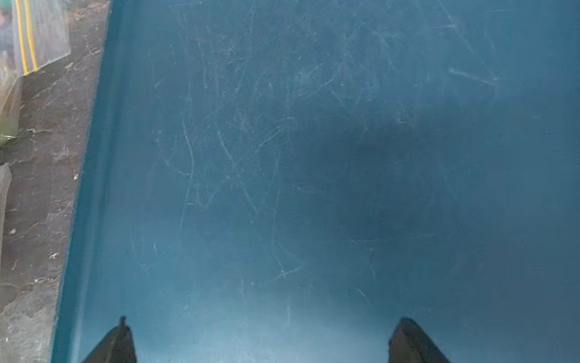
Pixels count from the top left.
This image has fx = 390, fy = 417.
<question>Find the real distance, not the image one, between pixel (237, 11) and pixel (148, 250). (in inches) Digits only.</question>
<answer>5.8</answer>
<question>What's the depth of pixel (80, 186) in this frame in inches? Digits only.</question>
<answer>9.4</answer>
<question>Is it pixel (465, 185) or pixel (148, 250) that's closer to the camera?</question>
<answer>pixel (465, 185)</answer>
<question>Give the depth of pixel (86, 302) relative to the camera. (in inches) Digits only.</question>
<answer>8.9</answer>
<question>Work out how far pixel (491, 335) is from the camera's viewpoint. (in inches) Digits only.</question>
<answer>7.0</answer>
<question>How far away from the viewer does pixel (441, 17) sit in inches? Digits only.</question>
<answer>8.0</answer>
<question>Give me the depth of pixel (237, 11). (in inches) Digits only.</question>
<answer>9.2</answer>
